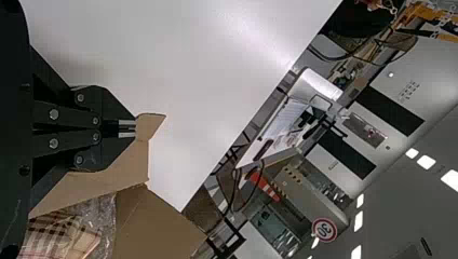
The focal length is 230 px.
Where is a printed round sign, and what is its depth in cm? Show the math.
Location: (323, 227)
Opposite edges: (317, 237), (332, 222)
Size in pixels = √((332 - 317)² + (237 - 222)²) = 21 px
Real size ≈ 42.2 cm
Distance = focal length × real size / size in pixels = 230 × 42.2 / 21 = 462.2 cm
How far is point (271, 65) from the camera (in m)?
0.48
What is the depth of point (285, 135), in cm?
145.7
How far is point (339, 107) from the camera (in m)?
1.36
